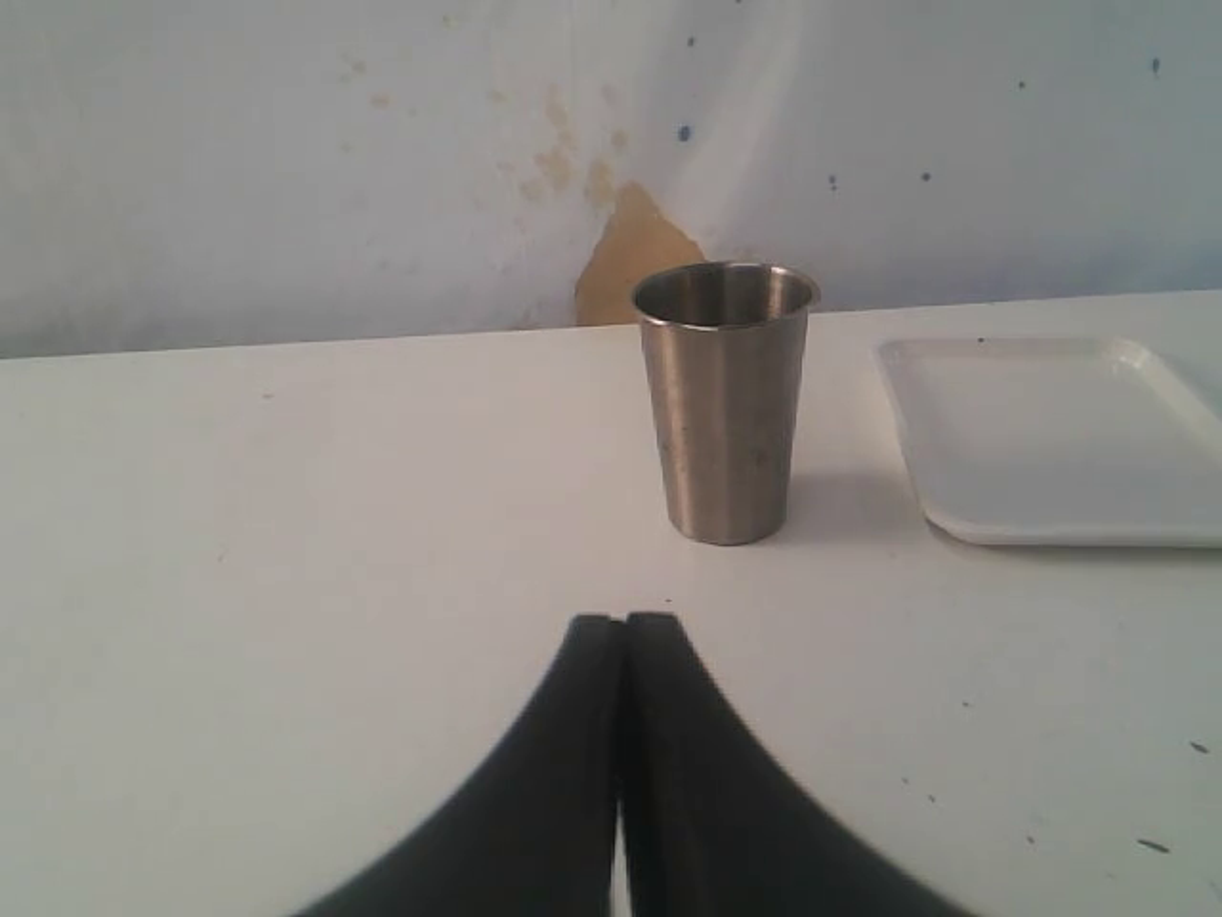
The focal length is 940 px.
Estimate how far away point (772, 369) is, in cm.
41.9
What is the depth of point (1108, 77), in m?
0.690
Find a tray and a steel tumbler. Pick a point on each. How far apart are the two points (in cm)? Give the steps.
Tray: at (1039, 444), depth ≈ 53.9 cm
Steel tumbler: at (724, 402), depth ≈ 42.3 cm
Gap in the image plane ≈ 19.5 cm
Depth gap = 53.9 − 42.3 = 11.6 cm
Distance = √(gap in the image plane² + depth gap²) = √(19.5² + 11.6²) = 22.7 cm
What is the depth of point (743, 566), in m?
0.454
